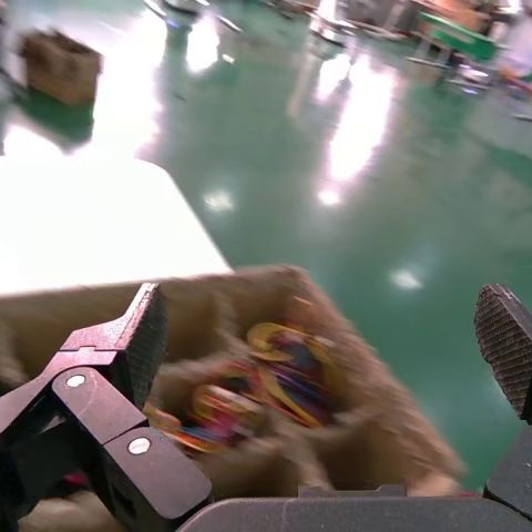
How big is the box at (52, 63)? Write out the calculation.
Real size ≈ 47.4 cm
Edges: (19, 50), (97, 83)
Apparent size = √((97 − 19)² + (83 − 50)²) = 85 px
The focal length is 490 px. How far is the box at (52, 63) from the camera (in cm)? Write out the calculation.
Depth = focal length × real size / apparent size = 490 × 47.4 / 85 = 273.2 cm
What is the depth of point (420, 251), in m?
2.702
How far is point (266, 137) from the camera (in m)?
3.299
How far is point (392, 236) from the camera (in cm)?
274.8
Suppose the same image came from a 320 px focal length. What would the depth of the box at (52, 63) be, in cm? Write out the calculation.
Depth = focal length × real size / apparent size = 320 × 47.4 / 85 = 178.4 cm
